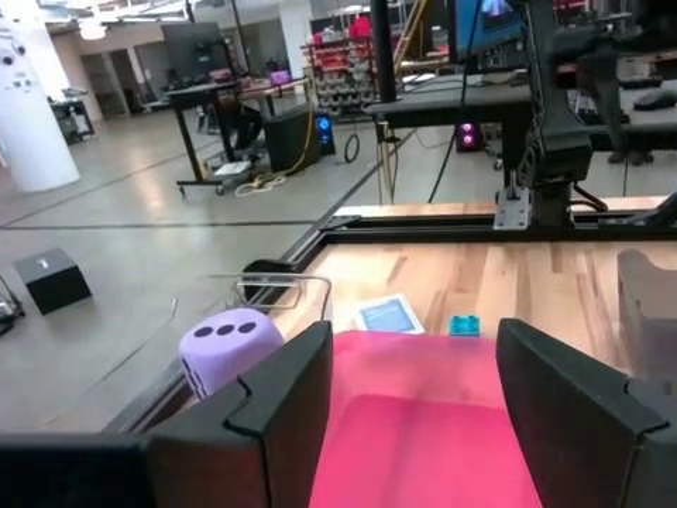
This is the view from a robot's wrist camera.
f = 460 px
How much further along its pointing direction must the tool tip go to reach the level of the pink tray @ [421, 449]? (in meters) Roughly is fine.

0.20 meters

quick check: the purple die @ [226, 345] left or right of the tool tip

Left

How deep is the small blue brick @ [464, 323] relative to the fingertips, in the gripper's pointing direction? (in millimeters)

336 millimeters

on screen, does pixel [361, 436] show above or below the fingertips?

Below

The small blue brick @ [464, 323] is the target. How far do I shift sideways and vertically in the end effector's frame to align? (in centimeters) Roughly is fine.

Right 8 centimeters and down 18 centimeters

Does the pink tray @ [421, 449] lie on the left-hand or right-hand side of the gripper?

Right

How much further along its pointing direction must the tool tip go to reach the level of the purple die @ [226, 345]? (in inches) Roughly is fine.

10 inches

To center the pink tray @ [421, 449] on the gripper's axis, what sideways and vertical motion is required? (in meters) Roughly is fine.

Right 0.03 meters and down 0.22 meters

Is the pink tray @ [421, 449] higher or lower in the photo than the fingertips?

Lower

